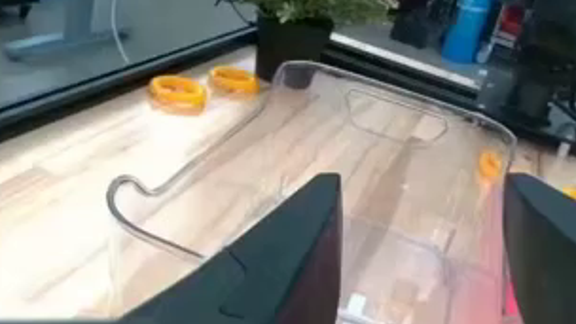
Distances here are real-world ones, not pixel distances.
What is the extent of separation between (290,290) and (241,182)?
0.42 metres

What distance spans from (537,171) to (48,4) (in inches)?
126.00

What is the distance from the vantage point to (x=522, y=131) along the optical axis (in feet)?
2.32

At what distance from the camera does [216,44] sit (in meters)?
0.74

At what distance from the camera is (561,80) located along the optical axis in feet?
2.25

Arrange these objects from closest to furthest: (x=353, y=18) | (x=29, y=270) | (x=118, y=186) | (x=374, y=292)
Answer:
(x=29, y=270) → (x=374, y=292) → (x=118, y=186) → (x=353, y=18)

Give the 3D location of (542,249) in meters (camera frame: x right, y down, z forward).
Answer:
(0.036, 0.012, 0.083)

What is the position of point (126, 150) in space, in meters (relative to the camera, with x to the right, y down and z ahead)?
(-0.123, -0.010, 0.495)

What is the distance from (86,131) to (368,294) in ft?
0.85

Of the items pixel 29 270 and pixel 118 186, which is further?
pixel 118 186

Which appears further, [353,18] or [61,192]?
[353,18]

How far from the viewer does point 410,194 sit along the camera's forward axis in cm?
53.0

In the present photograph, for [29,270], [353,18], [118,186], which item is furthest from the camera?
[353,18]

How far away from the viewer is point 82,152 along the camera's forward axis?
47.9 centimetres

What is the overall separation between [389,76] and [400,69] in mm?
34

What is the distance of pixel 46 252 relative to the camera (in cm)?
37.5

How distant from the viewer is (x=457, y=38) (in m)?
3.45

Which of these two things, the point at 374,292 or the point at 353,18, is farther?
the point at 353,18

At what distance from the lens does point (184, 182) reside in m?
0.47

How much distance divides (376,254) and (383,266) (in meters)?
0.01

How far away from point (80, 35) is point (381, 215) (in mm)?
2655

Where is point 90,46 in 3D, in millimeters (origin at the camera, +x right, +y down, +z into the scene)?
(-899, -539, 2922)

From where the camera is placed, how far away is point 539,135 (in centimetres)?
70.2
